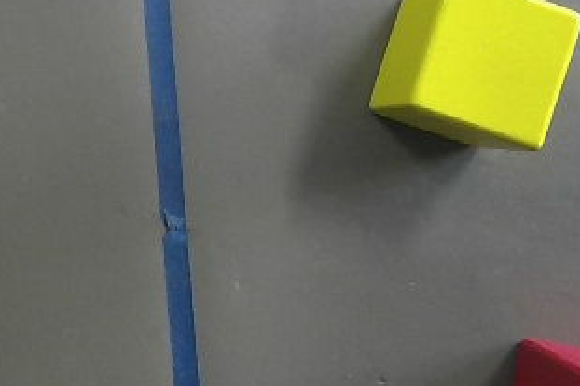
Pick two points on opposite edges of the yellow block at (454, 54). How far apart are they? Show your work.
True size ≈ 6.3 cm
Edge pixels: (391, 33), (559, 89)
Apparent size = sqrt((559 - 391)^2 + (89 - 33)^2) = 177 px
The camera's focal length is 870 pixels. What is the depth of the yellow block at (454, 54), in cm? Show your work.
Distance from the camera = focal length * true size / apparent size = 870 * 6.3 / 177 = 31.0 cm
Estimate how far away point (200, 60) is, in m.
0.33
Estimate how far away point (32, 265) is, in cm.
33.2
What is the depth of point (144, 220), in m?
0.33
